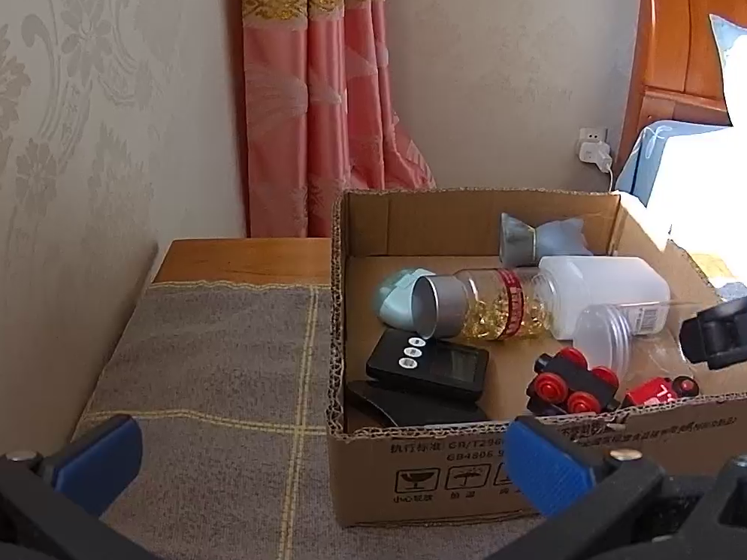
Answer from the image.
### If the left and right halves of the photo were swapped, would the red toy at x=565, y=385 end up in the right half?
no

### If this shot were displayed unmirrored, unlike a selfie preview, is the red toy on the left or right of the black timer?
right

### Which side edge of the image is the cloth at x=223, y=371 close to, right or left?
left

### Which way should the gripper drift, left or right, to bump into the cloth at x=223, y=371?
left

